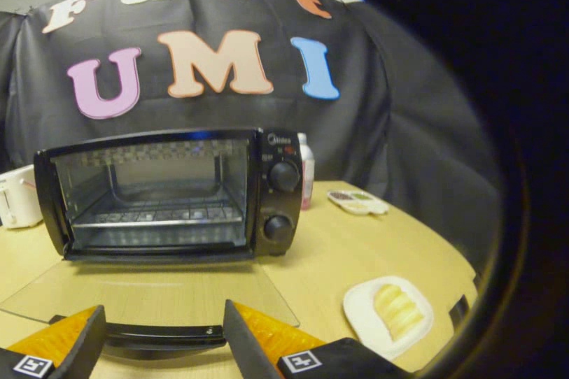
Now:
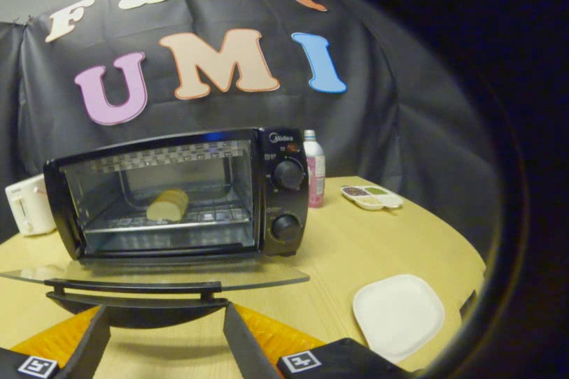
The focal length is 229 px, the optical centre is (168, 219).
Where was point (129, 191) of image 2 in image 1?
[117, 187]
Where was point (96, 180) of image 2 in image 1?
[86, 173]
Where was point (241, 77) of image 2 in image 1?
[236, 78]
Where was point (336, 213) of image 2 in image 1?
[323, 216]
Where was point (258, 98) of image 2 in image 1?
[250, 100]
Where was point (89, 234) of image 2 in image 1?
[77, 229]
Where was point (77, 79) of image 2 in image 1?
[70, 71]
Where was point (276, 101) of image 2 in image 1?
[268, 104]
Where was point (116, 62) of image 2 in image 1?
[111, 56]
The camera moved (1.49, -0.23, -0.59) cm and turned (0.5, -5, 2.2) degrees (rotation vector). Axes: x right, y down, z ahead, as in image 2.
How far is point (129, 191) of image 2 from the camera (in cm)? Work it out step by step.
Same point in image 1: (117, 187)
Lens distortion: too large to triangulate
Estimated depth: about 48.6 cm
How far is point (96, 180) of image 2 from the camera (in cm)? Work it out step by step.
Same point in image 1: (86, 173)
Lens distortion: too large to triangulate
Estimated depth: about 37.9 cm
